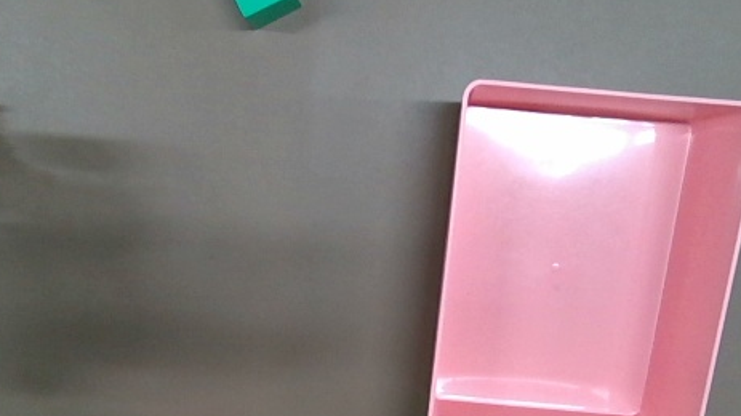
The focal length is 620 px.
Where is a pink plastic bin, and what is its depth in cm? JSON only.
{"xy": [600, 202], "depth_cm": 60.0}
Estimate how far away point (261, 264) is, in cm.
63.0
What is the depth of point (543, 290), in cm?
62.2
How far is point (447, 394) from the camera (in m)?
0.652
